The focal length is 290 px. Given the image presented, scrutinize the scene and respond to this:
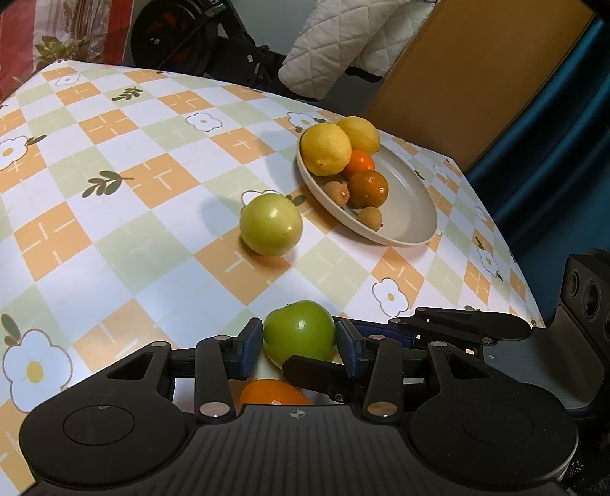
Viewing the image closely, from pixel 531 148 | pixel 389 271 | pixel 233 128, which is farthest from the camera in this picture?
pixel 531 148

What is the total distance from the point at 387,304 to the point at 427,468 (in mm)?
225

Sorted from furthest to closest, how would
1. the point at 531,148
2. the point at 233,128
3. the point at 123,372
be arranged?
1. the point at 531,148
2. the point at 233,128
3. the point at 123,372

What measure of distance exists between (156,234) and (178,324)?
7.3cm

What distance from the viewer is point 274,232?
0.200 metres

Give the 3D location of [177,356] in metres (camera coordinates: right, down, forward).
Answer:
(-0.044, 0.036, 0.093)

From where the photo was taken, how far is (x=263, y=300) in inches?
8.15

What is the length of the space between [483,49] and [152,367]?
759 mm

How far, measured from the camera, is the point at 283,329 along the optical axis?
0.511ft

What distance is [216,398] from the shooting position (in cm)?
6.4

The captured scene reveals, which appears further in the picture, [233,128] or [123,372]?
[233,128]

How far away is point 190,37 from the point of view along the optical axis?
0.814 m

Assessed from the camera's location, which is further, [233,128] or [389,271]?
[233,128]

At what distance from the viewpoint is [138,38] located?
83.0 cm

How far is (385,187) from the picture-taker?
11.17 inches

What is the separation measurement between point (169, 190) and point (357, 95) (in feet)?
3.895

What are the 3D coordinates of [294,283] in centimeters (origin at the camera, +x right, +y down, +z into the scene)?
(-0.2, 2.0, 22.6)

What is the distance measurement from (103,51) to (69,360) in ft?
3.335

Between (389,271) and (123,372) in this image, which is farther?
(389,271)

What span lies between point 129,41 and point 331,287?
56.24 inches

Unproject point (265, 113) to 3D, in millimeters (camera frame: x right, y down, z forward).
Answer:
(-45, -201, 359)

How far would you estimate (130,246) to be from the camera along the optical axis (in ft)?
0.603

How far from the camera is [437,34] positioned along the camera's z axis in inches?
16.77
